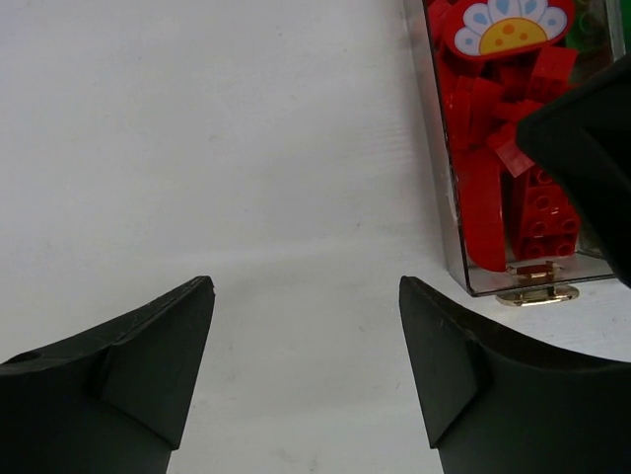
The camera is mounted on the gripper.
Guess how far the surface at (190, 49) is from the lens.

26.1 centimetres.

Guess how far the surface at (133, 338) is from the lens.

8.8 centimetres.

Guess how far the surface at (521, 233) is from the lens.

21.6 centimetres.

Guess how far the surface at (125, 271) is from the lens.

28.1 centimetres.

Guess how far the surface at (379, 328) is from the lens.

25.6 centimetres.

